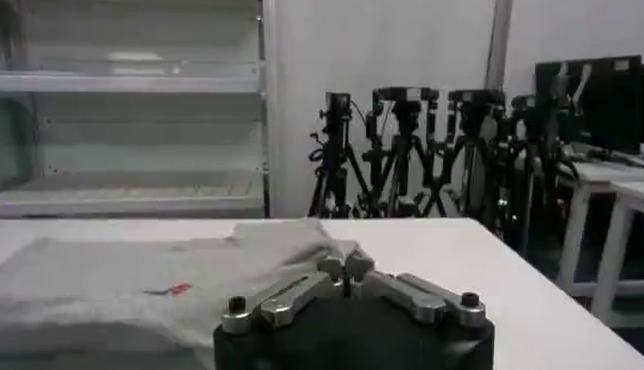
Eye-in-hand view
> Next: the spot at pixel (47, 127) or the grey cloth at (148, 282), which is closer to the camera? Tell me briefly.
Looks like the grey cloth at (148, 282).
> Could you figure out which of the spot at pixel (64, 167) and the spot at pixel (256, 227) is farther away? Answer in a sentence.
The spot at pixel (64, 167) sits farther back.
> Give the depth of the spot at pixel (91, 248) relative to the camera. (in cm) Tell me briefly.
Roughly 63.0 cm from the viewpoint.
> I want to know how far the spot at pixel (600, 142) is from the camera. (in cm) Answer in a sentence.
It's about 138.8 cm away.
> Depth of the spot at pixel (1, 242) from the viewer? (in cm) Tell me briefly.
66.2 cm, roughly.
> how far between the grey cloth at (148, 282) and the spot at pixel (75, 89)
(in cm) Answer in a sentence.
It comes to 81.9 cm.
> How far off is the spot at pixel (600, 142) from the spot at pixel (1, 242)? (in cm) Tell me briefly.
About 188.6 cm, straight-line.
